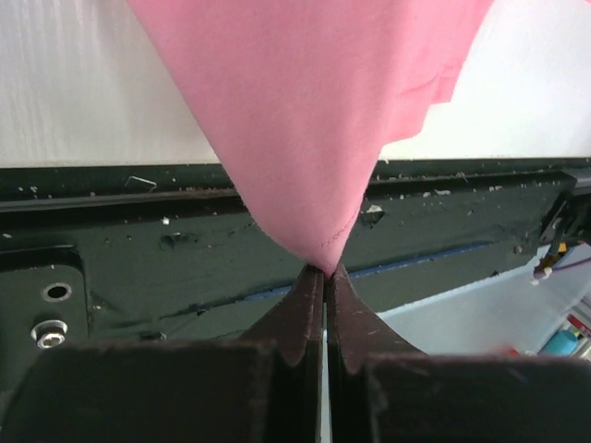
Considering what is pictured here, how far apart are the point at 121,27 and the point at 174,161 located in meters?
0.053

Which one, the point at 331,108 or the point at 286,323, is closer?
the point at 286,323

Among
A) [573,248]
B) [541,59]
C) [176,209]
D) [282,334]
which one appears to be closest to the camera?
[282,334]

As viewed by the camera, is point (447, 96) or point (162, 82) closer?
point (162, 82)

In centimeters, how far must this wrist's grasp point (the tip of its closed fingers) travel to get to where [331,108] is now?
5.9

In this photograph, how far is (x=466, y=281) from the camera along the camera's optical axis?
0.386 m

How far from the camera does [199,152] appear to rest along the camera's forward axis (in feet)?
0.557

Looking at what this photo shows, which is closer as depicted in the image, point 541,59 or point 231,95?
point 231,95

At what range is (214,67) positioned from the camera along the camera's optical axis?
0.440ft

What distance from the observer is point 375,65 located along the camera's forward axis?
137 mm

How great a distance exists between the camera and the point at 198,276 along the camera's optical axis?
8.22 inches

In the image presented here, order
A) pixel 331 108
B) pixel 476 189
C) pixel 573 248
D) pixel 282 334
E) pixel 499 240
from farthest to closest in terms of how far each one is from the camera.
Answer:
pixel 573 248, pixel 499 240, pixel 476 189, pixel 331 108, pixel 282 334

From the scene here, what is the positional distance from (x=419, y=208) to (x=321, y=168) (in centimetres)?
15.2

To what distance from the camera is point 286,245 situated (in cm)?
14.0

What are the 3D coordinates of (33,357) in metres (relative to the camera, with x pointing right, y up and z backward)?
(-0.116, -0.061, -0.184)

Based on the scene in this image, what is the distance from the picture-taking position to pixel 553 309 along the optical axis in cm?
67.4

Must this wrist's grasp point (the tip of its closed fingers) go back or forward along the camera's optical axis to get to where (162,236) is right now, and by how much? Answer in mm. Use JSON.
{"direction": "forward", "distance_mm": 36}

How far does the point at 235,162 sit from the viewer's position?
14.1 cm

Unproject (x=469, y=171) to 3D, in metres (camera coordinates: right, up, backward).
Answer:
(0.129, 0.037, -0.286)

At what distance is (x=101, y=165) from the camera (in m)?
0.155

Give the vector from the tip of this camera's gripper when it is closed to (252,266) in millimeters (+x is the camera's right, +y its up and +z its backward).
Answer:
(-34, -6, -75)

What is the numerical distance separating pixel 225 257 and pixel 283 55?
0.113m

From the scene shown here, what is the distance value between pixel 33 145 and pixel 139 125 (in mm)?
34

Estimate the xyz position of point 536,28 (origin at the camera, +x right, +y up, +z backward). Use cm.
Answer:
(14.0, 11.2, -21.9)

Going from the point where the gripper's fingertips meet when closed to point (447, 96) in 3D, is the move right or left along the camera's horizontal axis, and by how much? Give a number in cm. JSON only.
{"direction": "right", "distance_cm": 7.5}

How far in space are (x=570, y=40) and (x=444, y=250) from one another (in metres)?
0.173

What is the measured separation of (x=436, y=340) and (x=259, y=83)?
1.368 feet
